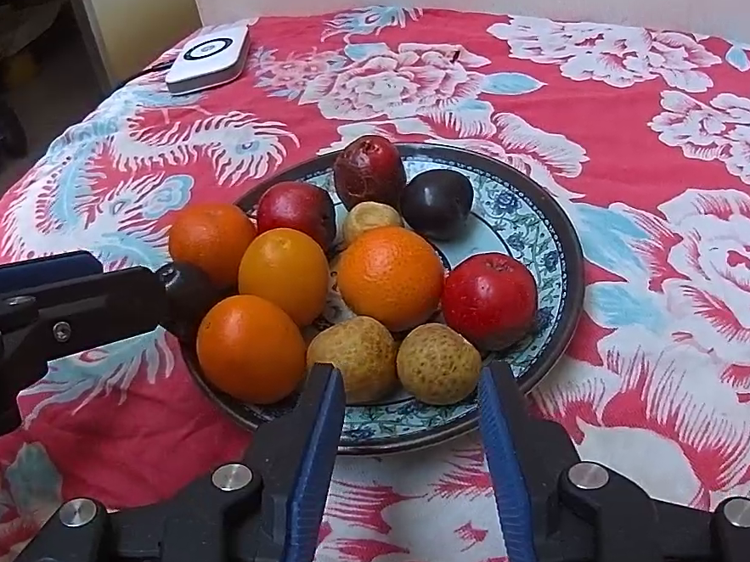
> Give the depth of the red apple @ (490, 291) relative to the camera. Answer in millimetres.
Its depth is about 148 mm.
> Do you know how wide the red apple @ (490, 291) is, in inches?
That'd be about 1.1 in.
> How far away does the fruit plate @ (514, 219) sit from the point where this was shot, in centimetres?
The camera is 20.6 cm from the fruit plate @ (514, 219).
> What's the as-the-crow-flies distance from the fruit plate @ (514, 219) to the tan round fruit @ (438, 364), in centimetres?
About 8.4 cm apart.
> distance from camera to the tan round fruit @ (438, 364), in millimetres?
Its depth is about 141 mm.
